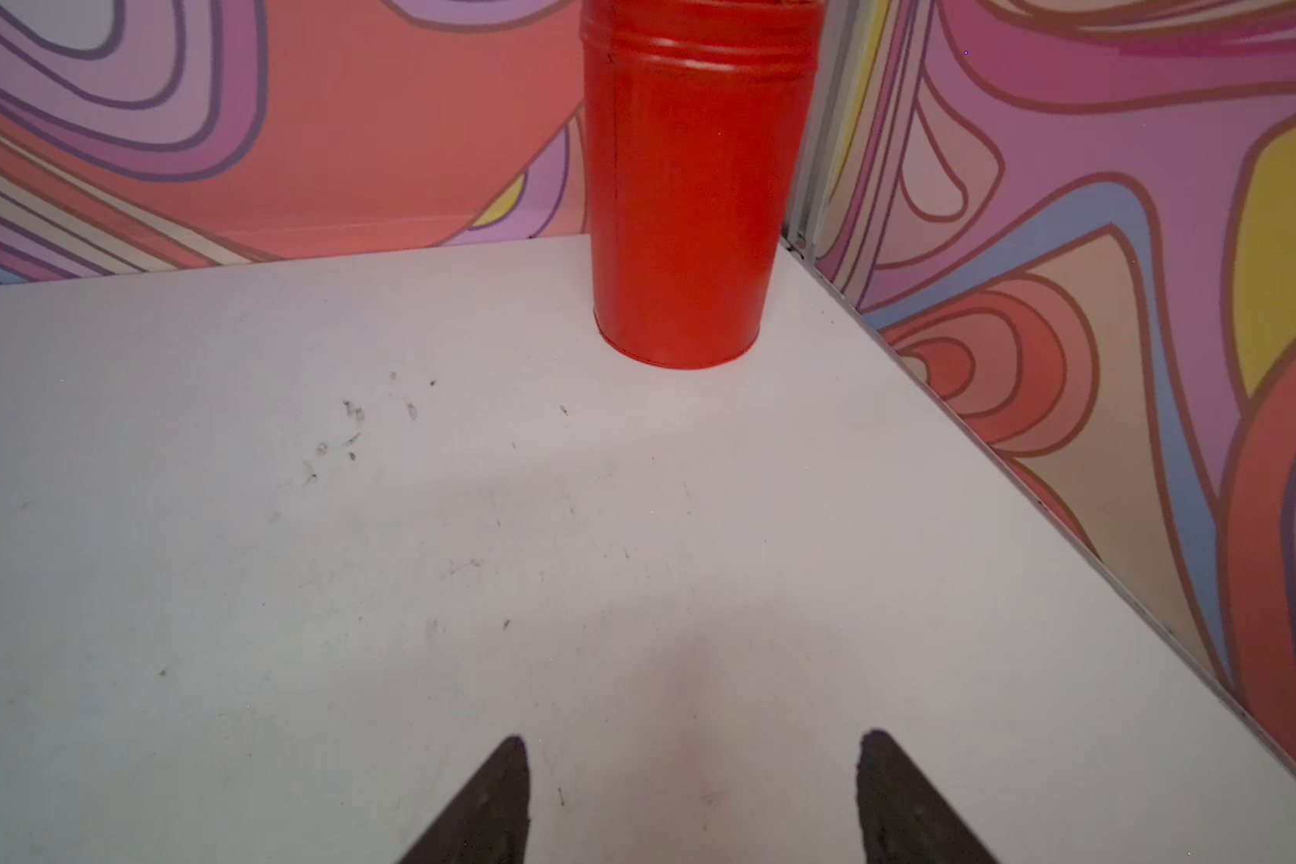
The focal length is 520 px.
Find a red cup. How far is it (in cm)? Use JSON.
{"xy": [701, 72], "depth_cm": 21.9}
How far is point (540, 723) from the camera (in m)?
0.176
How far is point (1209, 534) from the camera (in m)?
0.231
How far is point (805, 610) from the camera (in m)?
0.214
